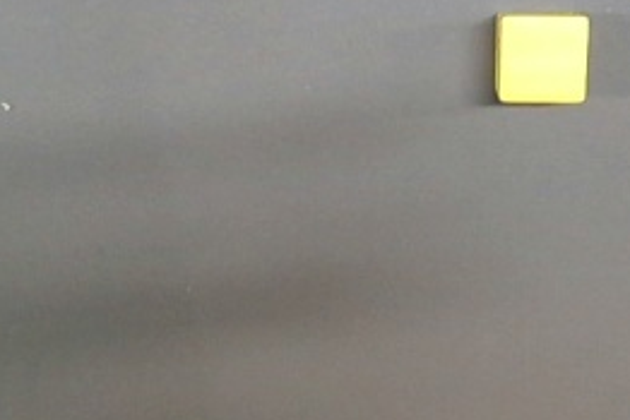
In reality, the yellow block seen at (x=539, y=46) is 5 centimeters wide.
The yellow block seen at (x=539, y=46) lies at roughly 54 centimeters from the camera.
